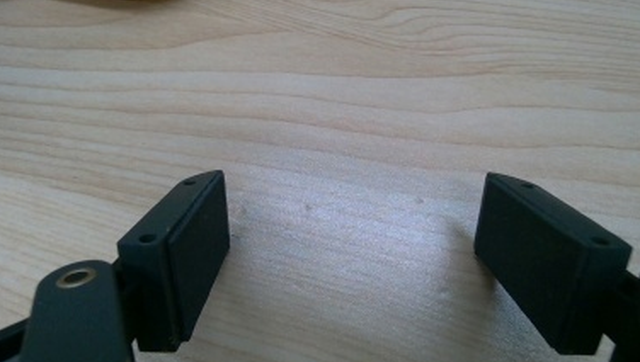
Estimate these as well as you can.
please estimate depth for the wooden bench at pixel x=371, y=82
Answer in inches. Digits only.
5.2
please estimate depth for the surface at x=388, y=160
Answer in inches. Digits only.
4.6
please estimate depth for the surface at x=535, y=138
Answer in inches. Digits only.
4.7
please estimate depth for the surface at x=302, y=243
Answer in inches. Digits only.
4.1
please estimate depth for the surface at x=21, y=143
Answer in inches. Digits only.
4.7
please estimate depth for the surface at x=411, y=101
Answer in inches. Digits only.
5.0
